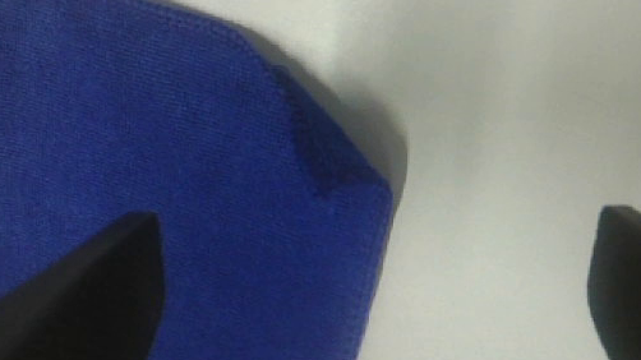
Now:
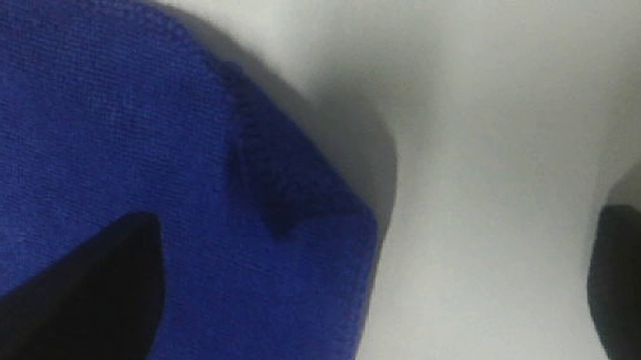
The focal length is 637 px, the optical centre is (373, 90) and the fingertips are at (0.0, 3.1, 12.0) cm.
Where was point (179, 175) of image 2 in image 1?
[230, 159]
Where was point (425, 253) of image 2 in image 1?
[432, 221]
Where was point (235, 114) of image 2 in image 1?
[285, 104]
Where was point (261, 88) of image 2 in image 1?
[303, 86]
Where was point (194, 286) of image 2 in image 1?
[237, 254]
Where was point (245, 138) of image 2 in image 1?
[294, 122]
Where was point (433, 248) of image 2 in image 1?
[438, 217]
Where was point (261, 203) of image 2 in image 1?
[300, 177]
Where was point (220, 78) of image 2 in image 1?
[273, 76]
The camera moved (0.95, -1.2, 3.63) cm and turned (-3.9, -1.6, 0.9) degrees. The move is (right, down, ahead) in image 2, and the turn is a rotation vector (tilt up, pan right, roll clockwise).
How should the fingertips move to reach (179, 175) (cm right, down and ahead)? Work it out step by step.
Same point in image 1: (230, 159)
Lens distortion: small
With the camera's turn undone = (230, 159) rotated by (3.9, 1.6, -0.9) degrees = (250, 117)
Parallax in x = 250 - 179 = 71 px
Pixels from centre = 250 - 373 = -123 px
Depth = (focal length * move right - pixels from centre * move ahead) / parallax = (637 * 0.95 - (-123) * 3.63) / 71 = (605.15 - (-446.49)) / 71 = 1051.64 / 71 = 14.8 cm
Right of the camera = (x - centre x) * depth / focal length = (179 - 373) * 14.8 / 637 = -4.5 cm
Down from the camera = (y - centre y) * depth / focal length = (175 - 90) * 14.8 / 637 = 2.0 cm
Offset = (right, down, depth) - fingertips = (-4.5, 2.0, 14.8) - (0.0, 3.1, 12.0) = (-4.5, -1.1, 2.8) cm
Between the fingers? no
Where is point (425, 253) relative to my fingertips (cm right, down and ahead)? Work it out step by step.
Same point in image 1: (432, 221)
Lens distortion: small
With the camera's turn undone = (432, 221) rotated by (3.9, 1.6, -0.9) degrees = (451, 176)
Parallax in y = 176 - 253 = -77 px
Pixels from centre = 176 - 90 = 86 px
Depth = (focal length * move down - pixels from centre * move ahead) / parallax = (637 * (-1.2) - 86 * 3.63) / (-77) = (-764.4 - 312.18) / (-77) = -1076.58 / (-77) = 14.0 cm
Right of the camera = (x - centre x) * depth / focal length = (425 - 373) * 14.0 / 637 = 1.1 cm
Down from the camera = (y - centre y) * depth / focal length = (253 - 90) * 14.0 / 637 = 3.6 cm
Offset = (right, down, depth) - fingertips = (1.1, 3.6, 14.0) - (0.0, 3.1, 12.0) = (1.1, 0.5, 2.0) cm
Between the fingers? no
